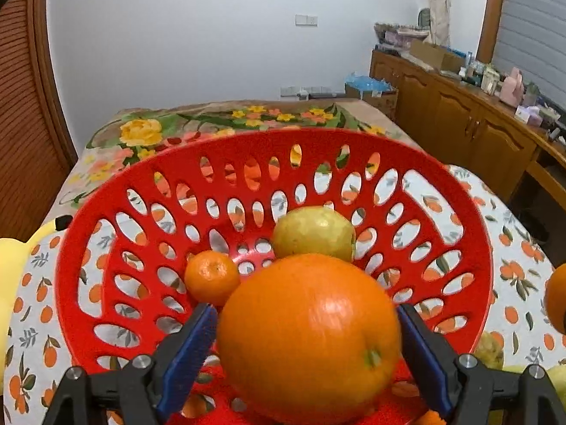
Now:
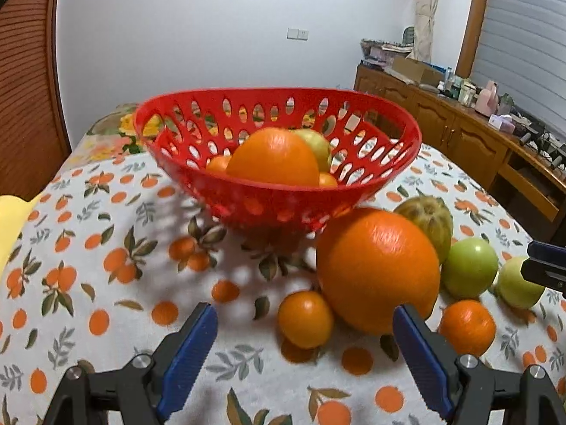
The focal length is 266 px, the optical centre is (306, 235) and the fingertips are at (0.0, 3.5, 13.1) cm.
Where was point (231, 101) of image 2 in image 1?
[213, 159]
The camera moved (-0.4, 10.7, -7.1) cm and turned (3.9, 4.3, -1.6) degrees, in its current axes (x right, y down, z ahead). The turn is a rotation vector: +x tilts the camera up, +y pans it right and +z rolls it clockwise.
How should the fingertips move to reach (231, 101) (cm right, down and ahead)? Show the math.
Same point in image 1: (213, 159)
Lens distortion: too large to triangulate
Estimated depth ≈ 28.0 cm
Right of the camera ≈ -8.9 cm
Down from the camera ≈ -16.0 cm
From the fingertips = (right, down, depth) − fingertips = (-8.9, -16.0, 28.0) − (0.0, 3.5, 13.1) = (-8.9, -19.5, 14.9) cm
Is that point where the fingertips would close? no
